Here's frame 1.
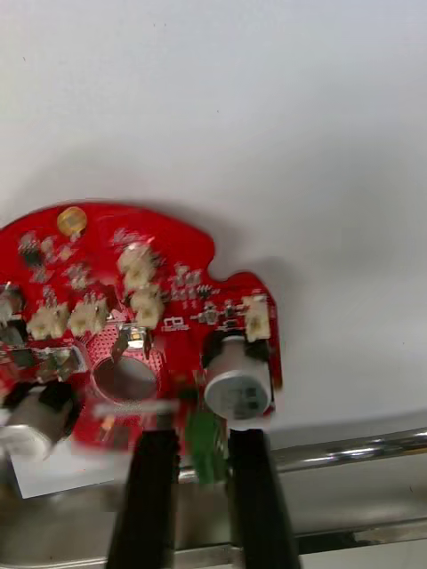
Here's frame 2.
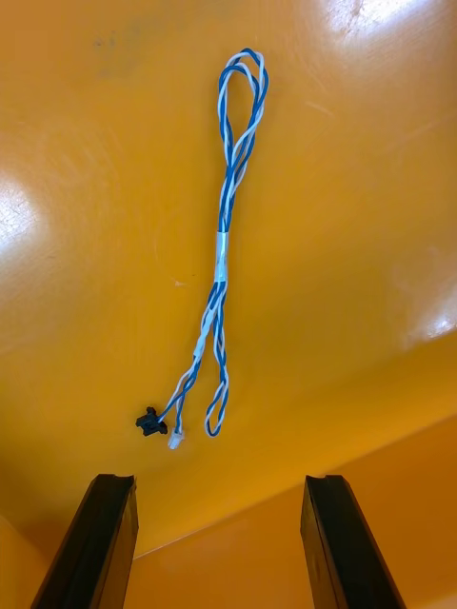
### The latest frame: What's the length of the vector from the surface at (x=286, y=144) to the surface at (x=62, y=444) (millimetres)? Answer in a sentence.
It comes to 161 millimetres.

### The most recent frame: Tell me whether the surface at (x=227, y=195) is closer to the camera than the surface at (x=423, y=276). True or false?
true

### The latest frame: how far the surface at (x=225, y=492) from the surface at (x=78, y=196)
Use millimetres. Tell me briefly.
approx 155 millimetres

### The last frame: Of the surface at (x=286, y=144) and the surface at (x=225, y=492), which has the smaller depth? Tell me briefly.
The surface at (x=286, y=144), it seems.

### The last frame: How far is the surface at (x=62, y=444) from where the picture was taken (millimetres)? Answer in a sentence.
That's 173 millimetres.

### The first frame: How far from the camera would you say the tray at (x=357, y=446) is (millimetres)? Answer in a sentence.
The camera is 136 millimetres from the tray at (x=357, y=446).

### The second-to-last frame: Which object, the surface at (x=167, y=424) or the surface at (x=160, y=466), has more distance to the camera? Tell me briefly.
Probably the surface at (x=167, y=424).

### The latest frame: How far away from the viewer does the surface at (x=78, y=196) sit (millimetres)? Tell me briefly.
About 136 millimetres.

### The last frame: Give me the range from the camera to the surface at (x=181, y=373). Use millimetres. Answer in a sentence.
Its depth is about 164 millimetres.

